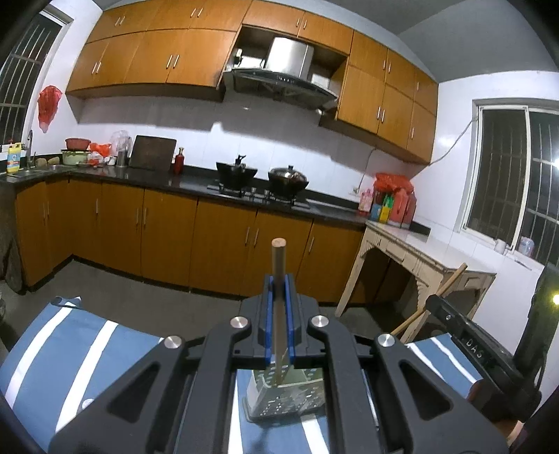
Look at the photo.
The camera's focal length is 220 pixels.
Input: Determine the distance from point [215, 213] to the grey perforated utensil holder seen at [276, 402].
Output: about 122.3 cm
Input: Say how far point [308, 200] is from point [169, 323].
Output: about 154.6 cm
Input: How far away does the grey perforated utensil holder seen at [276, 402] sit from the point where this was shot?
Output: about 21.8 cm
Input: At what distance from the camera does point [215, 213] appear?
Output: about 132.6 cm
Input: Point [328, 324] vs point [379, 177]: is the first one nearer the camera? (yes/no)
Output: yes
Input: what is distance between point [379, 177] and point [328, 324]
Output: about 224.6 cm
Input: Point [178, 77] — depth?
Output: about 117.1 cm
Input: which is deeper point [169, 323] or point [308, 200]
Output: point [308, 200]
